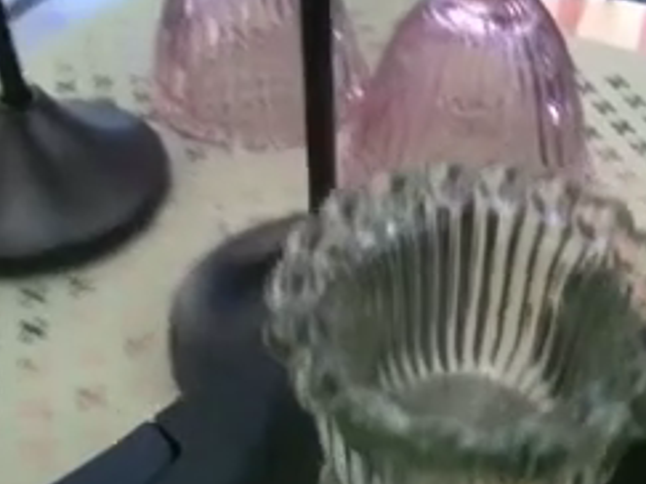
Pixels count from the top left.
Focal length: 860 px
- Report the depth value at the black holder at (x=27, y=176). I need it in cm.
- Approx. 21.5 cm.
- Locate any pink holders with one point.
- (x=485, y=14)
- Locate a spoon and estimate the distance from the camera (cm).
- Spoon not found.
